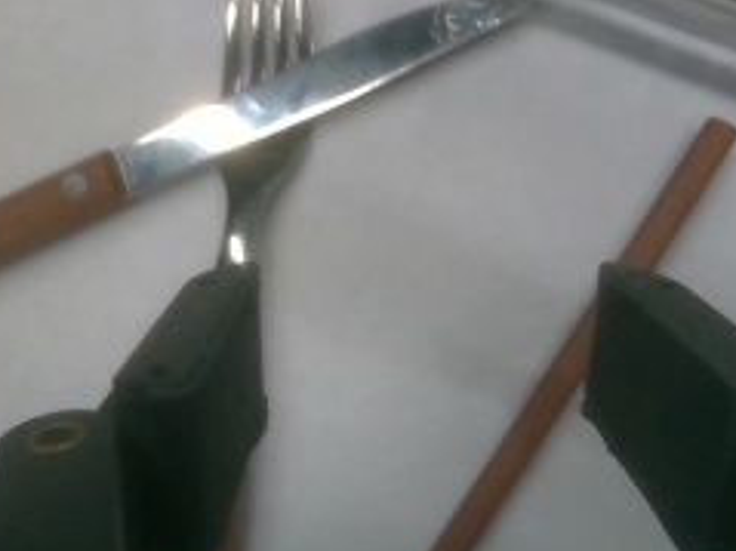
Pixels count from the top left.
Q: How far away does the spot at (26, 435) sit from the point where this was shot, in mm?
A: 67 mm
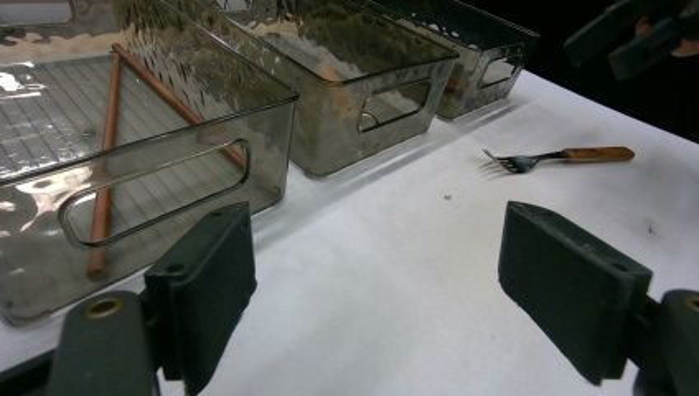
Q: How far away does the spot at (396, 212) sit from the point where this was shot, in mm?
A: 256 mm
